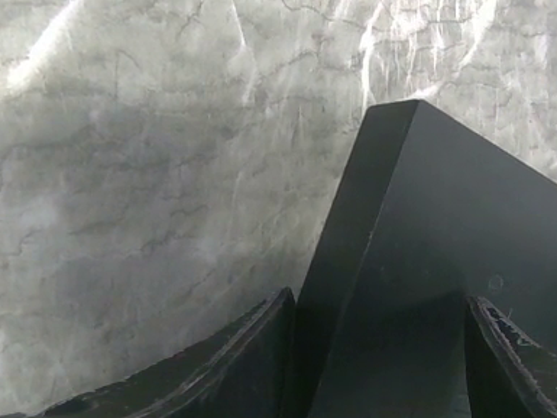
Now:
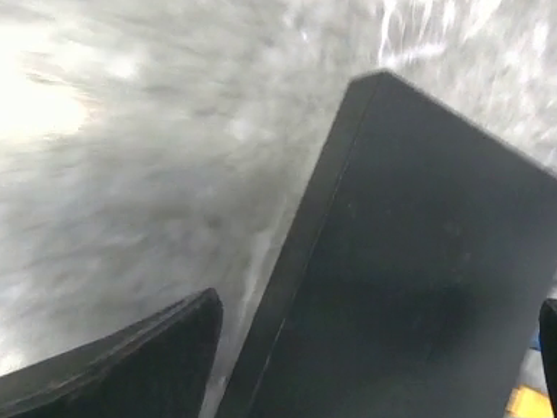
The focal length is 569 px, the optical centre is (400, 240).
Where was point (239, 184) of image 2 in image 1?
[218, 316]
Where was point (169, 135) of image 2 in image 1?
[118, 281]
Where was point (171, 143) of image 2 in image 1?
[122, 291]
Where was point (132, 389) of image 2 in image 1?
on the gripper
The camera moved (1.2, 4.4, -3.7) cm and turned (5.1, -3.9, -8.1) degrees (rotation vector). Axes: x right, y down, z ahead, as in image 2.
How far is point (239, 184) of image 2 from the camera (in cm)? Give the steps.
Match in image 1: (218, 316)
Lens distortion: small
Without the rotation = (218, 316) rotated by (-5.1, 3.9, 8.1) degrees = (245, 342)
Shift in y = 342 − 184 = 158 px
Pixels from centre = 342 − 240 = 102 px
Depth = (focal length × move down − pixels from centre × move ahead) ÷ shift = (569 × 4.4 − 102 × (-3.7)) ÷ 158 = (2503.6 − (-377.4)) ÷ 158 = 2881 ÷ 158 = 18.2 cm
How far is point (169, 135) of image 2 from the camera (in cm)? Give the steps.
Match in image 1: (118, 281)
Lens distortion: small
Without the rotation = (118, 281) rotated by (-5.1, 3.9, 8.1) degrees = (156, 293)
Shift in y = 293 − 135 = 158 px
Pixels from centre = 293 − 240 = 53 px
Depth = (focal length × move down − pixels from centre × move ahead) ÷ shift = (569 × 4.4 − 53 × (-3.7)) ÷ 158 = (2503.6 − (-196.1)) ÷ 158 = 2699.7 ÷ 158 = 17.1 cm
